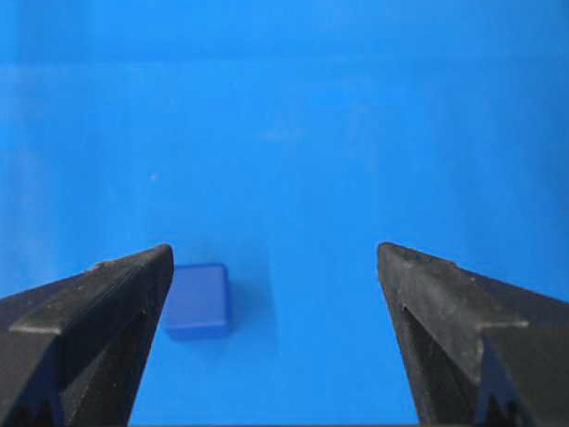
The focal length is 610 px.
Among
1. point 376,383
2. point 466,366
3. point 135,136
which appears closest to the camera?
point 466,366

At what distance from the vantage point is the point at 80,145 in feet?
1.46

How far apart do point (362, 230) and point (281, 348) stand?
103 millimetres

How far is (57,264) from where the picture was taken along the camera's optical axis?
0.41m

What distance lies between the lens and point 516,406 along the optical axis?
8.1cm

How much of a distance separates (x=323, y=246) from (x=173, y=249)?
0.11 m

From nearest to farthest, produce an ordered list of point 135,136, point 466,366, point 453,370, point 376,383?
point 466,366, point 453,370, point 376,383, point 135,136

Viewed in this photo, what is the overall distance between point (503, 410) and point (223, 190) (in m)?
0.36

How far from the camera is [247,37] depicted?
1.591 ft

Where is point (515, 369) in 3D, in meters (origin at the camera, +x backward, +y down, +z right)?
(-0.081, 0.021, 0.031)

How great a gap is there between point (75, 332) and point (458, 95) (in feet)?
1.41

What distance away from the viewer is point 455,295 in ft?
0.34

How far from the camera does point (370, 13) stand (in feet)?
1.63

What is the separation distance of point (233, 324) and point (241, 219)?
0.249 feet

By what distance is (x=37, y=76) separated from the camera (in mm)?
463

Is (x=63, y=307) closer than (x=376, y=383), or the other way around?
(x=63, y=307)

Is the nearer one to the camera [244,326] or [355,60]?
[244,326]

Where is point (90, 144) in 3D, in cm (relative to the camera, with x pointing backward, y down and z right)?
(-44.7, -5.1, -14.4)

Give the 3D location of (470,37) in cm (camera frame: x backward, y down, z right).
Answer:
(-49.1, -14.2, 15.0)

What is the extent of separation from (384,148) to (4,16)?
317mm

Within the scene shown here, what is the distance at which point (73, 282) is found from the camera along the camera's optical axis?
0.374ft

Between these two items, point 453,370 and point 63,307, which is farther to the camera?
point 453,370

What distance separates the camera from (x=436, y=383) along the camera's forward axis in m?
0.12
